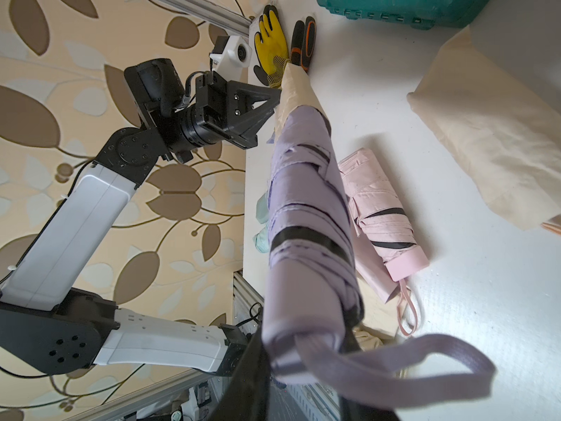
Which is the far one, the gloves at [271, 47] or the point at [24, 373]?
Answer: The point at [24, 373], it's more distant.
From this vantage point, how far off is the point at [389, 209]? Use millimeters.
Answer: Around 266 millimeters.
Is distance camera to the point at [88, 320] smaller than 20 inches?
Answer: Yep.
